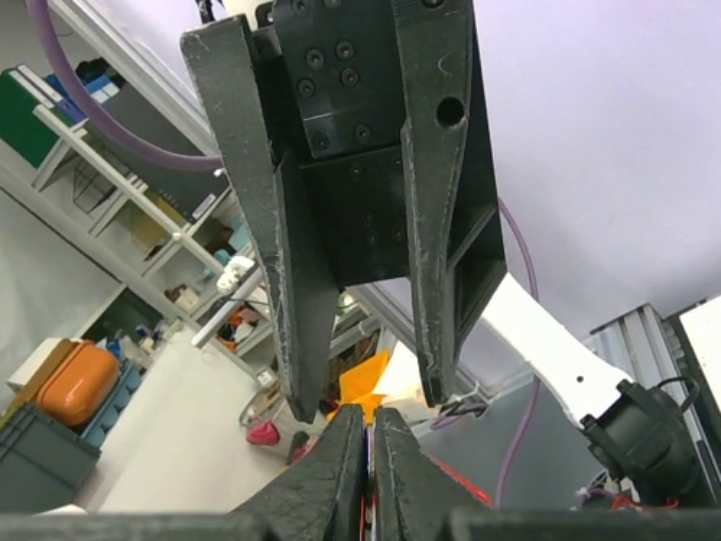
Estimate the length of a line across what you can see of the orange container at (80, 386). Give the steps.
True span ≈ 21.9 cm
Edges: (59, 368), (102, 402)
Apparent span = √((102 - 59)² + (402 - 368)²) = 55 px
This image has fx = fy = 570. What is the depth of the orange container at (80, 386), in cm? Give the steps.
Depth = focal length × true span / apparent span = 570 × 21.9 / 55 = 227.0 cm
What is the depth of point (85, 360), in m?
2.402
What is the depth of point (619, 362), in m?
0.777
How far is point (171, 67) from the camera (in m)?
0.670
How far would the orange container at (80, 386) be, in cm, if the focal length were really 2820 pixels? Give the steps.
Depth = focal length × true span / apparent span = 2820 × 21.9 / 55 = 1122.9 cm
